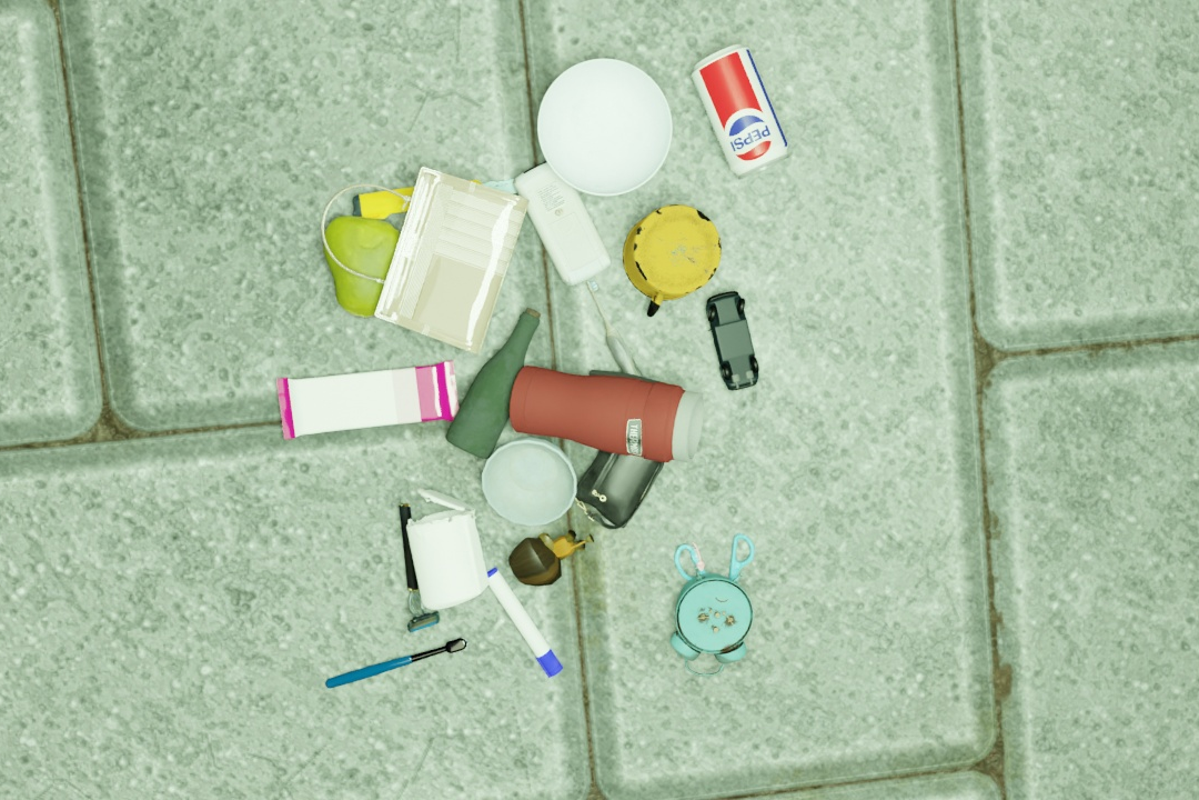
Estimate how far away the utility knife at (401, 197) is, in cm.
113.9
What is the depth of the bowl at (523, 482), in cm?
114.8
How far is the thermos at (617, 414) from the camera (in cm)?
111.8
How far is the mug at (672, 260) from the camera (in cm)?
112.6
